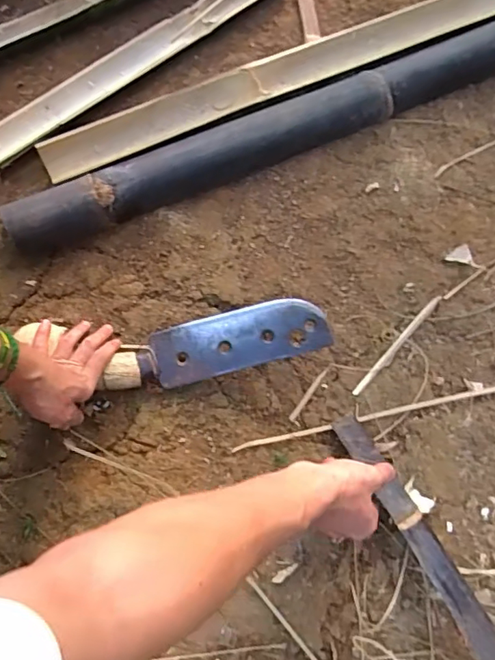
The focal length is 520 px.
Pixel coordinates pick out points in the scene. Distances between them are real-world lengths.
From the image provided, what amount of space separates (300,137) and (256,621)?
1.967 feet

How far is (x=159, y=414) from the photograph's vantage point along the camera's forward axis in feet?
2.055

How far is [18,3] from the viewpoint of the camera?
76.3 cm

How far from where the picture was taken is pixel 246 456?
632 mm

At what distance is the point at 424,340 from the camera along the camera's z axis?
0.706m

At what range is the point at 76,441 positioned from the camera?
1.929 ft

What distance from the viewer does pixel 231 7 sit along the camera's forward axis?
77.6 centimetres

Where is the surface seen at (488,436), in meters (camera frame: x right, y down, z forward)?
(0.285, 0.126, 0.681)

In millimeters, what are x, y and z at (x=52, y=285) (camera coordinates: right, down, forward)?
(-256, -59, 656)

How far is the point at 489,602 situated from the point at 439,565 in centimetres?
9.2

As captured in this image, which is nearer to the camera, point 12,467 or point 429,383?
point 12,467

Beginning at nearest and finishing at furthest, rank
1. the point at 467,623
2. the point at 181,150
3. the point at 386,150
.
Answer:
the point at 467,623 < the point at 181,150 < the point at 386,150

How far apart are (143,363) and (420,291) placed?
372 mm

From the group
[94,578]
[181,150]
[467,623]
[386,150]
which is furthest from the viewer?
[386,150]

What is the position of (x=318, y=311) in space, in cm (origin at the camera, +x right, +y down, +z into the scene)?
(8.1, -2.4, 65.0)

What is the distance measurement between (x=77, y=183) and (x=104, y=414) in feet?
0.958

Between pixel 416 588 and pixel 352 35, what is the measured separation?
2.422 ft

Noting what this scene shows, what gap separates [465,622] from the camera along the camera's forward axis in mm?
577

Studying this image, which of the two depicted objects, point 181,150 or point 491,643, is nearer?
point 491,643

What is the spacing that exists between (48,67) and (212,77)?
24.8 cm

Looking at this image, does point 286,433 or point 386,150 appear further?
point 386,150

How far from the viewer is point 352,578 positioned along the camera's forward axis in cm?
60.4

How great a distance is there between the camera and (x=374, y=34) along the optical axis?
0.784 meters
